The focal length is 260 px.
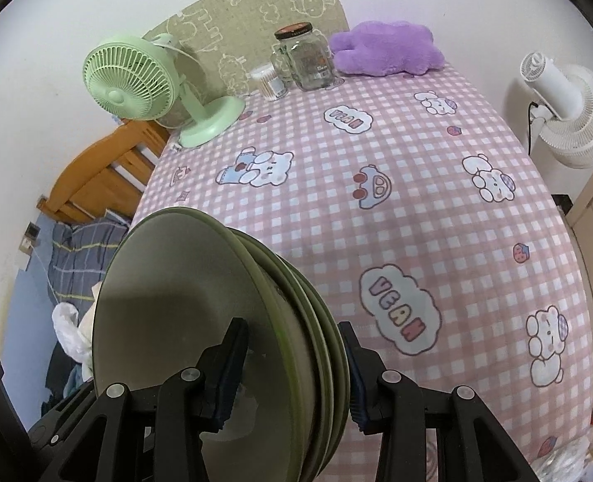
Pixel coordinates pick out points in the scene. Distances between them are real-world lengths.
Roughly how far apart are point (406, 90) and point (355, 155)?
7.83 inches

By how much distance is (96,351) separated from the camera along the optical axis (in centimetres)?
9.5

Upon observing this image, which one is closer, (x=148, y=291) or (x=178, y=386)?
(x=178, y=386)

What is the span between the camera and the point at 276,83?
0.450m

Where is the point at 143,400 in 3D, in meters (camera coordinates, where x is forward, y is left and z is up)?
(0.060, 0.050, -0.051)

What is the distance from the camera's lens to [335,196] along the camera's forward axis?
1.004 ft

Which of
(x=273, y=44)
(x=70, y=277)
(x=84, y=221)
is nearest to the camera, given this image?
(x=273, y=44)

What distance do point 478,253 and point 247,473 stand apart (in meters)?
0.267

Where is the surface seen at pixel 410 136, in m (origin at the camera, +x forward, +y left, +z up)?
(0.315, -0.161, 0.150)

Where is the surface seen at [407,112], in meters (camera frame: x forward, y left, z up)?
(0.341, -0.176, 0.206)

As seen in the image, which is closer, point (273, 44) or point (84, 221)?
point (273, 44)

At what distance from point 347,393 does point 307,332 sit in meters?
0.027

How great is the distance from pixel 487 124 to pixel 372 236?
0.925 feet

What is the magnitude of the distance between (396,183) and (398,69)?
30.6 centimetres

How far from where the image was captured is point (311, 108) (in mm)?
423

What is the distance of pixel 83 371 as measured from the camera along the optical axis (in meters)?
0.575

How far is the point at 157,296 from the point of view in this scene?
0.373ft

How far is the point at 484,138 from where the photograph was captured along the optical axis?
0.900ft

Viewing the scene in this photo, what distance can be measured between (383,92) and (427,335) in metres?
0.404

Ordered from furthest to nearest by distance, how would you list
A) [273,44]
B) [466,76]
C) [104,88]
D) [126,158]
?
[126,158] > [273,44] > [466,76] > [104,88]

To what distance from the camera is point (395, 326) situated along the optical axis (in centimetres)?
21.2

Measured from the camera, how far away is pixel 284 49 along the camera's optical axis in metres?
0.382

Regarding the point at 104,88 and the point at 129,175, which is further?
the point at 129,175
